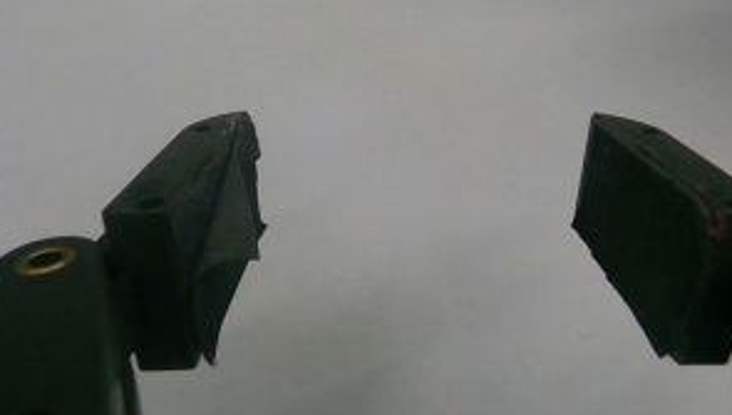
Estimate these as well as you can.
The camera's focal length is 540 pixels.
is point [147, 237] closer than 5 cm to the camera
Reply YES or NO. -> NO.
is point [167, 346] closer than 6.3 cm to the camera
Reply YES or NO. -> NO.
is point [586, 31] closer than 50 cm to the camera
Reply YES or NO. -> YES.
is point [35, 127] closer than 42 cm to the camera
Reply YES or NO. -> YES.
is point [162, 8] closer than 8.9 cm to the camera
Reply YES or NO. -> NO.
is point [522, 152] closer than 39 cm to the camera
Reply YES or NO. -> YES.
